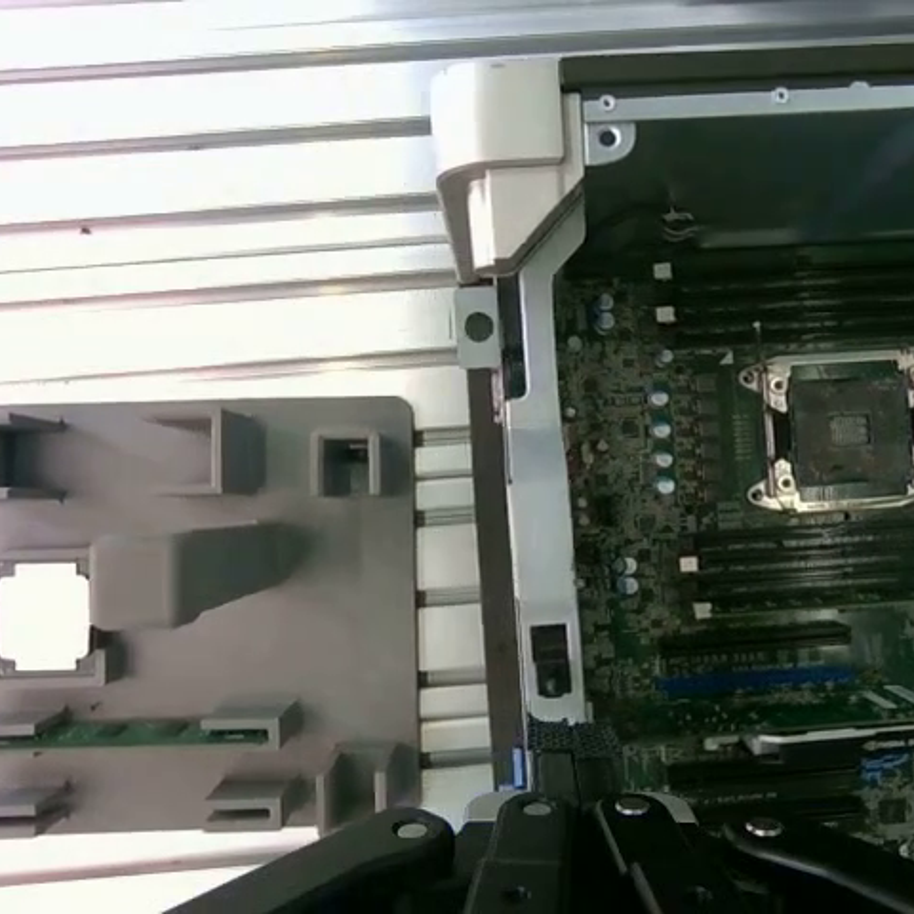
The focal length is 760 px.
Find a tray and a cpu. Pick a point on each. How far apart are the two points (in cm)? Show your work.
Tray: pixel (261, 572), depth: about 33.9 cm
Cpu: pixel (44, 621), depth: about 34.8 cm
Difference in the image plane: about 10.8 cm
Depth difference = 34.8 - 33.9 = 0.9 cm
Distance = sqrt(difference in the image plane^2 + depth difference^2) = sqrt(10.8^2 + 0.9^2) = 10.8 cm
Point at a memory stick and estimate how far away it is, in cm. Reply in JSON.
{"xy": [130, 730], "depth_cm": 35.3}
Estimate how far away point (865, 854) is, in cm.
10.0
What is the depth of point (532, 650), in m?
0.206
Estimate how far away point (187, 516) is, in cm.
36.6
